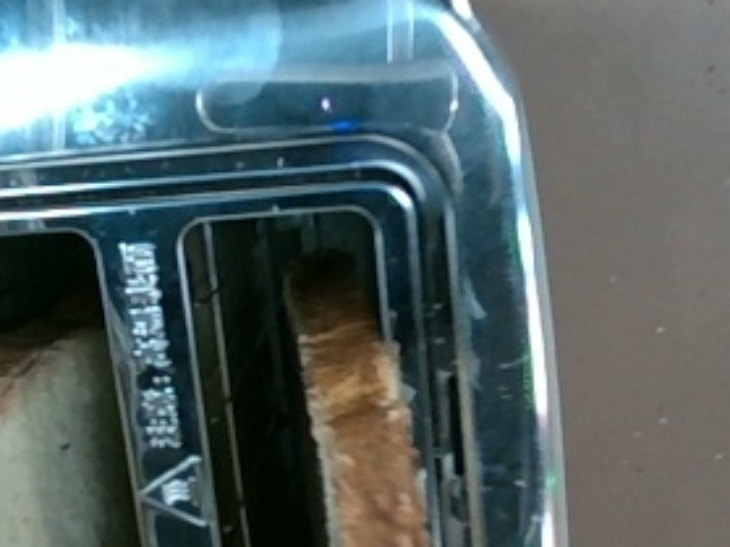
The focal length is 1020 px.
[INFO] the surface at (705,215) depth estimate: 36.9 cm
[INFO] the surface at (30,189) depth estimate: 18.6 cm
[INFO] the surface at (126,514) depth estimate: 22.8 cm
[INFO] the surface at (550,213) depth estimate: 36.9 cm
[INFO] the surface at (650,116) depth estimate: 36.2 cm
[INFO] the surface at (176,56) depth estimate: 18.1 cm
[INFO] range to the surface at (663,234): 37.0 cm
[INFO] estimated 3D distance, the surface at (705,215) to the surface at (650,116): 4.3 cm
